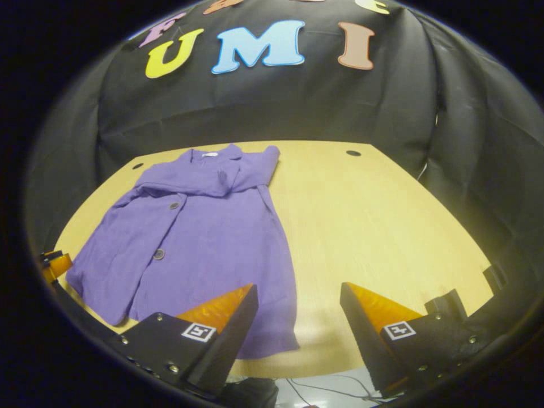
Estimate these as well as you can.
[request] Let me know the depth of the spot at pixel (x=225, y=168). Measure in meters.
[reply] Roughly 0.437 meters from the viewpoint.
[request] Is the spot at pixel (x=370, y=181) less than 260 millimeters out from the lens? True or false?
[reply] false
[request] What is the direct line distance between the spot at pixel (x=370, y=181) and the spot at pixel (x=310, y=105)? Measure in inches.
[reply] That's roughly 16.0 inches.
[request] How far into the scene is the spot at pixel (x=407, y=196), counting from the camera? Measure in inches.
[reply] Somewhere near 13.1 inches.
